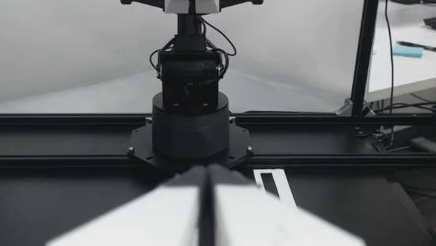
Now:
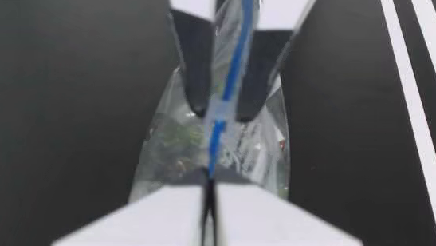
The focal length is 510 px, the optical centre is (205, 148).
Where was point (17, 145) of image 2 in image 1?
out of view
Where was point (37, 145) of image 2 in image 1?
out of view
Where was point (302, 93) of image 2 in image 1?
out of view
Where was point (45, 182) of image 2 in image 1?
out of view
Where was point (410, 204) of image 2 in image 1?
out of view
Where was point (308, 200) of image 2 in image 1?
out of view
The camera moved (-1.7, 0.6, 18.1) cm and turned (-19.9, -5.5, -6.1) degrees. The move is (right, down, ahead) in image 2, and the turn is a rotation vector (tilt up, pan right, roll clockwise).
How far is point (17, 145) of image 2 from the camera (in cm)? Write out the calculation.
In image 1: out of view, so can't triangulate
Depth ~ 32.3 cm
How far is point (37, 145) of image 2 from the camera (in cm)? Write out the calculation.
In image 1: out of view, so can't triangulate
Depth ~ 32.3 cm
